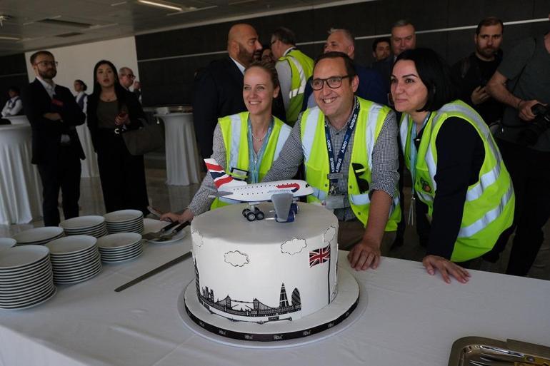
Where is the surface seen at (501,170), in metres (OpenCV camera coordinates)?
(0.87, -0.05, 1.60)

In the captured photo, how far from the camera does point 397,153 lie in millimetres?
1729

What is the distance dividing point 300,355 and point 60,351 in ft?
1.74

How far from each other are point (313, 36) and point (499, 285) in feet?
30.8

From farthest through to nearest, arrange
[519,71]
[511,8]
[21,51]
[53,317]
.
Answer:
[21,51]
[511,8]
[519,71]
[53,317]

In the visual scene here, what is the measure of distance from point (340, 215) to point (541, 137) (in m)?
1.34

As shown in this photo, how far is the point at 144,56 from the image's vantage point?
12867 mm

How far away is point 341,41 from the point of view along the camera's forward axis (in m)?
3.09

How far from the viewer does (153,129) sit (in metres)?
3.93

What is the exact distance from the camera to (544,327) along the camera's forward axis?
93 centimetres

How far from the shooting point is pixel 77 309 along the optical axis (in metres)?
1.10

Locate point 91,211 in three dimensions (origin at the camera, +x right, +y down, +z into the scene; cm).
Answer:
(-214, 33, 485)

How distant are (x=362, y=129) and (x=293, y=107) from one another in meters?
1.53

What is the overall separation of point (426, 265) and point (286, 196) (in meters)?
0.50

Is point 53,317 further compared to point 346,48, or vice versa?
point 346,48

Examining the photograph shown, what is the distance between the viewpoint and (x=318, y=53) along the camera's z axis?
991 cm

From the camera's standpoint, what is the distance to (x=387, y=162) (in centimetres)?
169

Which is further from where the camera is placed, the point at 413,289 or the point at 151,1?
the point at 151,1

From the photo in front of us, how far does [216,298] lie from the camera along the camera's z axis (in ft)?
3.19

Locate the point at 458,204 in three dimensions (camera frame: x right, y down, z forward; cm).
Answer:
(65, 8, 147)

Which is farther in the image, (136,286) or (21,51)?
(21,51)

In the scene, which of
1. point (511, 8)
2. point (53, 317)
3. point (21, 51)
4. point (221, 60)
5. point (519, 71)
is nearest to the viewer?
point (53, 317)

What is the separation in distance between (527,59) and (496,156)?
3.65ft
